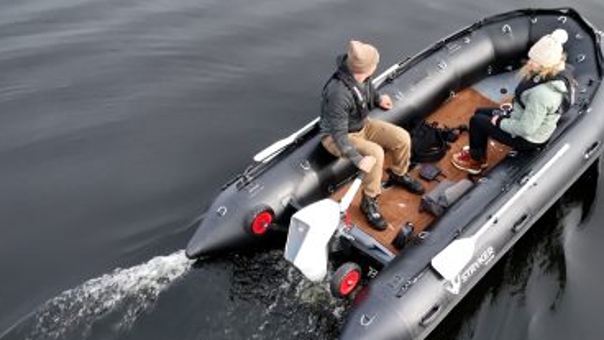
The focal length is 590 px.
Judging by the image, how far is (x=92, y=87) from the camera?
30.5 feet

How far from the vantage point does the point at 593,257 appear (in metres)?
6.29

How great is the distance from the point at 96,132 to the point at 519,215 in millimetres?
5731

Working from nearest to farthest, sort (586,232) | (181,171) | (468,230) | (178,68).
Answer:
1. (468,230)
2. (586,232)
3. (181,171)
4. (178,68)

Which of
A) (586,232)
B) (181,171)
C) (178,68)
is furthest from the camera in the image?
(178,68)

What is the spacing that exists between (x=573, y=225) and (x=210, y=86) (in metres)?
5.67

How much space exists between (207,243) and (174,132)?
3067mm

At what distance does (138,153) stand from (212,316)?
331cm

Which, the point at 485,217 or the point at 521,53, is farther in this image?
the point at 521,53

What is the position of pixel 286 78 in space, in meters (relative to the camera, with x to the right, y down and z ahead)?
(-0.23, -1.45, 9.57)

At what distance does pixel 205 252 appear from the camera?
19.1 feet

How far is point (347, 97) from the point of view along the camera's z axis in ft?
18.9

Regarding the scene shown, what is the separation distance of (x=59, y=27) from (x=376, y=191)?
7125 mm

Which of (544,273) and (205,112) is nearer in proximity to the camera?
(544,273)

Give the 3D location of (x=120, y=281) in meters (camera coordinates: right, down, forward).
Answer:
(-1.73, 1.08, 5.92)

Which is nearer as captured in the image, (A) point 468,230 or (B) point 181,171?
(A) point 468,230

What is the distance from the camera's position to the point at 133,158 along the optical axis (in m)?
8.01

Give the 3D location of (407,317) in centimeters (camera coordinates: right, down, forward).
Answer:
(91, 127, 497)

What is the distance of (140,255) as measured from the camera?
6446mm

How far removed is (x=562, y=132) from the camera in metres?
6.40

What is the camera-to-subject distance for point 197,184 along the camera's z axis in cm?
757

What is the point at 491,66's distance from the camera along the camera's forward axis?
8.21 meters

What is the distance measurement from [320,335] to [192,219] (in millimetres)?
2327
